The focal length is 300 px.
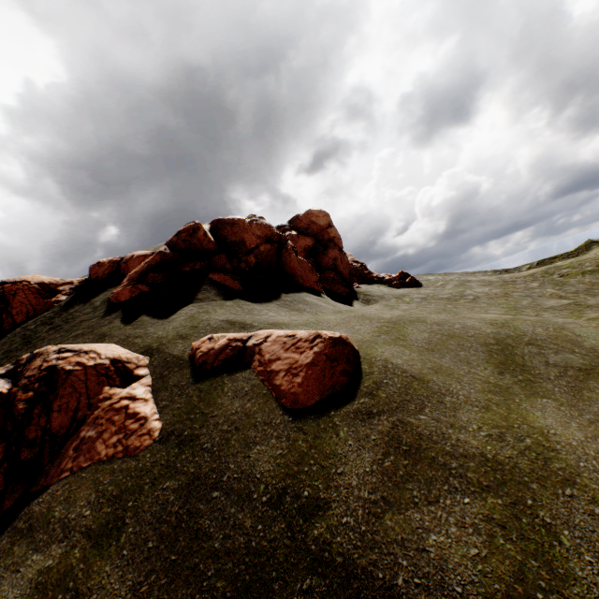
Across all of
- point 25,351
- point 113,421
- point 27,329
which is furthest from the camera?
point 27,329

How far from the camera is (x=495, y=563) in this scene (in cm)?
391

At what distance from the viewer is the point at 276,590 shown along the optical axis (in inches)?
162

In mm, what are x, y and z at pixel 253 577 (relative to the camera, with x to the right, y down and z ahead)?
(-666, 3989, 4305)

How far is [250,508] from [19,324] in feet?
61.7

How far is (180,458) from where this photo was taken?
628 centimetres

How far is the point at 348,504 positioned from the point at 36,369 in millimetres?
8814

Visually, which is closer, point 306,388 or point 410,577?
point 410,577

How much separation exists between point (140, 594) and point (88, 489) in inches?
104

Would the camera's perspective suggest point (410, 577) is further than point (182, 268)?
No

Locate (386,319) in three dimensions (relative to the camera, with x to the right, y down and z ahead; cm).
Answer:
(342, 79, 1183)

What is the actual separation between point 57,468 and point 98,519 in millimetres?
2154

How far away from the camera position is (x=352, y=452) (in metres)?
5.56

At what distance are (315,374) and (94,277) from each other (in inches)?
674

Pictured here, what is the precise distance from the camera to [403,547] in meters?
4.19

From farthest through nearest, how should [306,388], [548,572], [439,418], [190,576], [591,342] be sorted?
[591,342]
[306,388]
[439,418]
[190,576]
[548,572]

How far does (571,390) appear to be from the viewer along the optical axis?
25.3ft

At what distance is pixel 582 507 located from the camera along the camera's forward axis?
4.54m

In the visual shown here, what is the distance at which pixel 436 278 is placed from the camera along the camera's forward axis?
52469 millimetres

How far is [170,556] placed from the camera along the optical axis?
4.82m

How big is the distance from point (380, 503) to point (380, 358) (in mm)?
3535

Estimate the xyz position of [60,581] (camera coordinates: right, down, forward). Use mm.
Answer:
(-3886, 4586, 4867)
